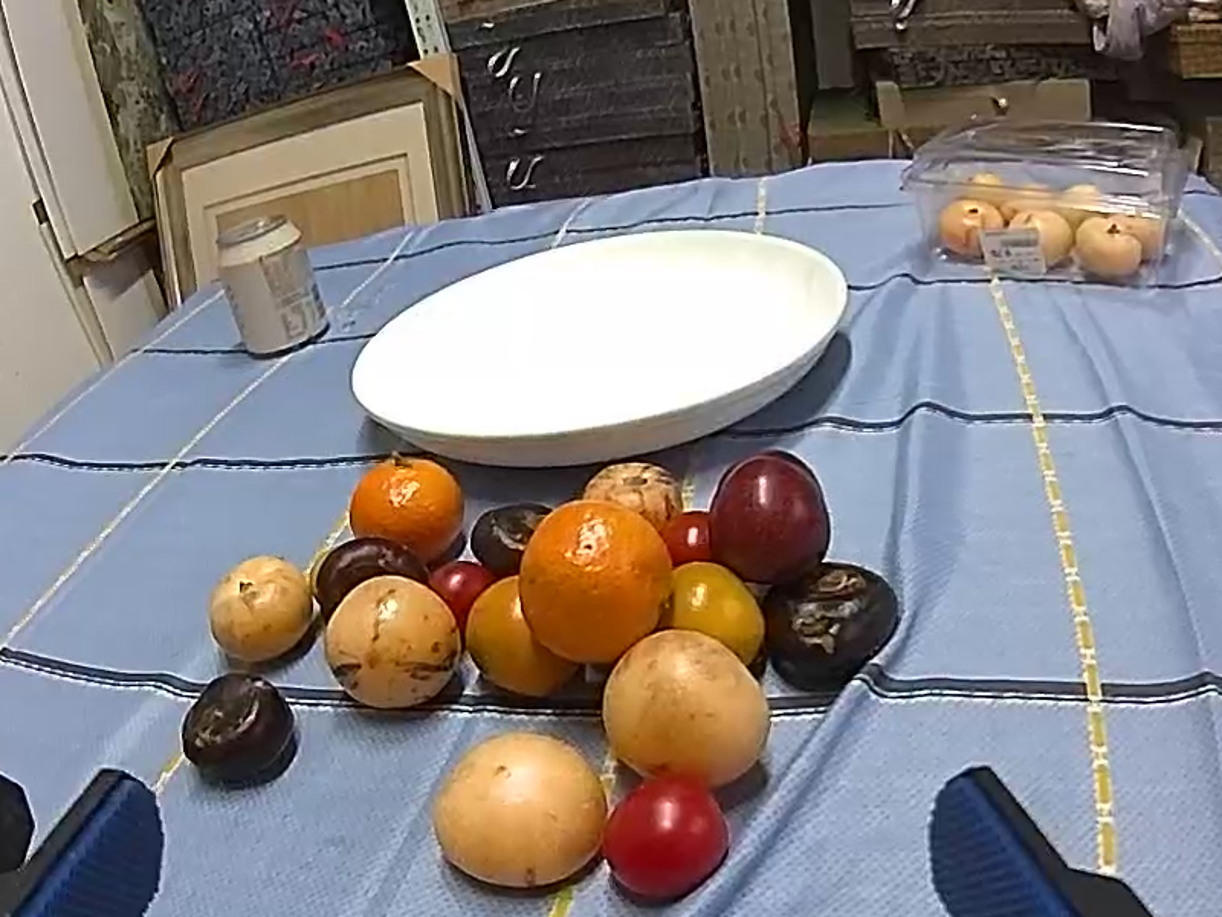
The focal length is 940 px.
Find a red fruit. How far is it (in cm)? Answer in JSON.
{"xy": [766, 514], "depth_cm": 28.5}
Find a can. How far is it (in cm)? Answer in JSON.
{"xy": [265, 266], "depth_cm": 61.5}
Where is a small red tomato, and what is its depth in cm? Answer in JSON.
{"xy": [663, 838], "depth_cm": 22.5}
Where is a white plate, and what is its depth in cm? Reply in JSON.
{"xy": [604, 349], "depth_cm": 51.4}
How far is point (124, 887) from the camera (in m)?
0.099
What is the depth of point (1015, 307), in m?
0.467
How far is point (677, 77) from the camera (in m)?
1.402
